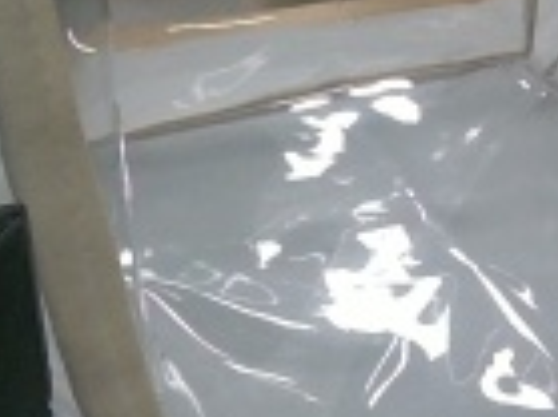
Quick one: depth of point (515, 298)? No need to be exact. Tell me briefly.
Estimated at 24 cm.
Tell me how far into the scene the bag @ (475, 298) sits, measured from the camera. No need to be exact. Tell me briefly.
24 cm from the camera.
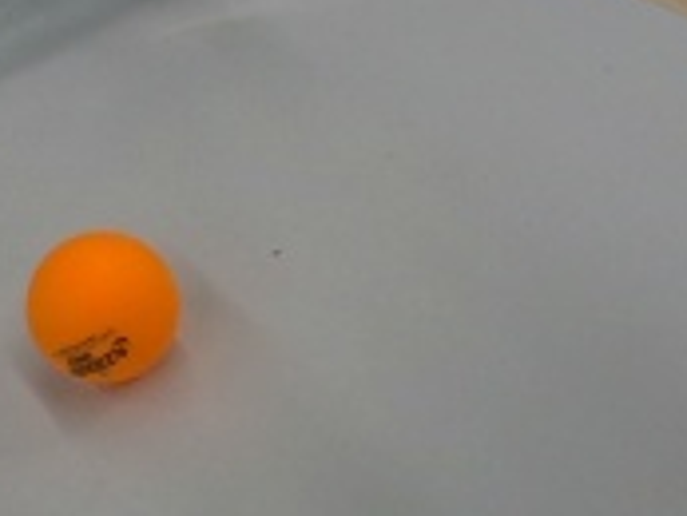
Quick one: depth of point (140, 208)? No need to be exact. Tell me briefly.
Estimated at 28 cm.
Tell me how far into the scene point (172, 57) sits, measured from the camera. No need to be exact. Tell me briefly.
34 cm from the camera.
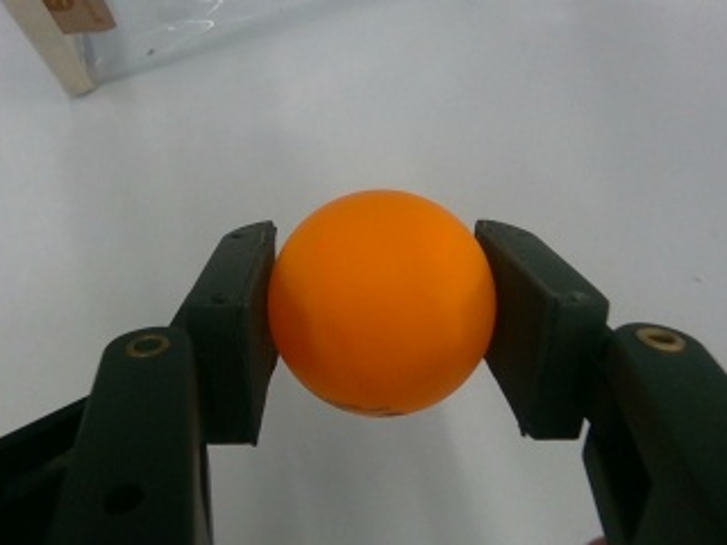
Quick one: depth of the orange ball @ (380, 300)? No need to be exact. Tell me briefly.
Estimated at 8 cm.
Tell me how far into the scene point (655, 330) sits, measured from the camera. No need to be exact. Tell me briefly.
8 cm from the camera.
